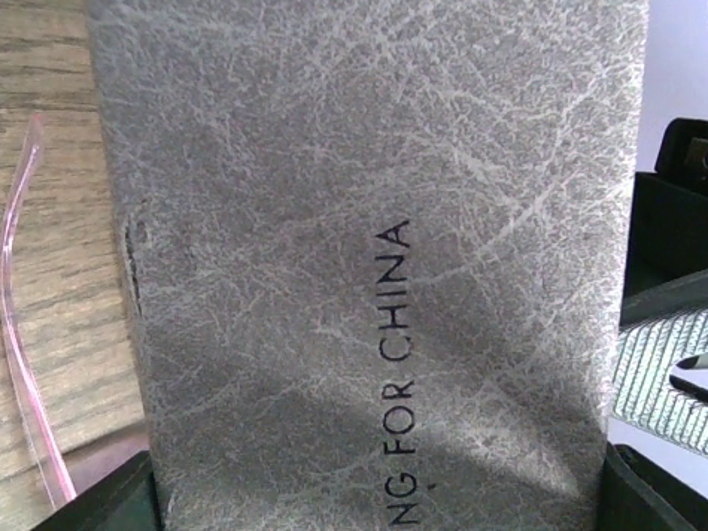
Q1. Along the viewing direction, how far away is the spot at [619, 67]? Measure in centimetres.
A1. 6.7 cm

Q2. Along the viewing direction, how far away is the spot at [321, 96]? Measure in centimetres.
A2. 6.7 cm

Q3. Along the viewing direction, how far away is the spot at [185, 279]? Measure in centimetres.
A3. 7.2 cm

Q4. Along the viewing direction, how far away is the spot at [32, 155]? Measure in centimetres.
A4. 20.1 cm

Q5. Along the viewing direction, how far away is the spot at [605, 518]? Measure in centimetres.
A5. 8.0 cm

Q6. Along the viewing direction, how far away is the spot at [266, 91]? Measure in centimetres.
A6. 6.7 cm

